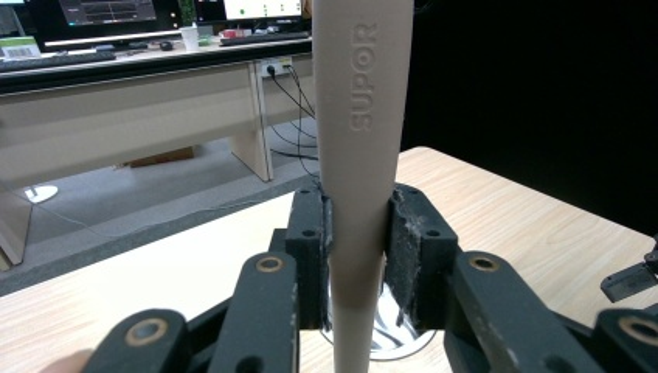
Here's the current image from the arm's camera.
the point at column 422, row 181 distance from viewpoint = 0.631 m.
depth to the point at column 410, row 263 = 0.082 m.
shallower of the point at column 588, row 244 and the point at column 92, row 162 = The point at column 588, row 244.
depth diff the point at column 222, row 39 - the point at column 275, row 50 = 0.637 m.
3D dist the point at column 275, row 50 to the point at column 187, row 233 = 0.896 m.
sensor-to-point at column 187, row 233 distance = 0.520 m.
